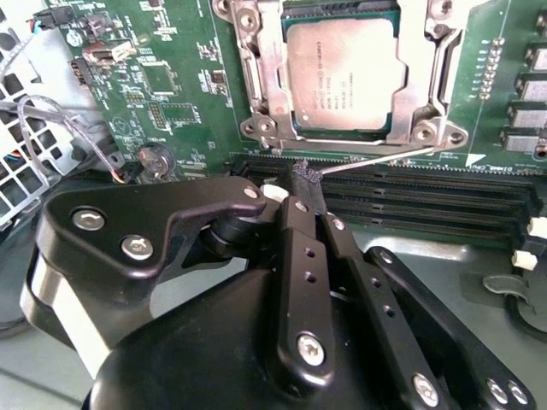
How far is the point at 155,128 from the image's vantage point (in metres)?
0.194

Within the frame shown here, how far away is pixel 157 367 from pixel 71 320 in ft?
0.087

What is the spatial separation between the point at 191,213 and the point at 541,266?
170mm

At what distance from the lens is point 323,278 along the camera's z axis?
0.086 meters

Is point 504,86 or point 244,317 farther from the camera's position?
point 504,86

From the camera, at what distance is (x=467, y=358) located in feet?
0.277

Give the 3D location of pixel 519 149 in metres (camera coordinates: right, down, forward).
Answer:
(0.094, -0.021, 0.128)

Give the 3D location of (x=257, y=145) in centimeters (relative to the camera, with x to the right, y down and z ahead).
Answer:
(-0.8, -3.0, 17.7)

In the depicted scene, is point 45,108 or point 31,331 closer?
point 31,331

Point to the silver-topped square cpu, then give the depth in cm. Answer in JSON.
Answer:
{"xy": [342, 73], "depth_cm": 13.0}

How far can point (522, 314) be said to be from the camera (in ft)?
0.487

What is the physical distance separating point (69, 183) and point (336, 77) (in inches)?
9.23

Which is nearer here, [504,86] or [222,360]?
[222,360]

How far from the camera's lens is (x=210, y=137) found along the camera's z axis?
0.606ft

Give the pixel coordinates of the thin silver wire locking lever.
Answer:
[377,161]

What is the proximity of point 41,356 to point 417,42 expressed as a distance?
0.706 feet

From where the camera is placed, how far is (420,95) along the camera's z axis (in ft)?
0.418

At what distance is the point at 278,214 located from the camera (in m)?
0.119

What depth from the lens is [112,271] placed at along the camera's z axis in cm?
6.7
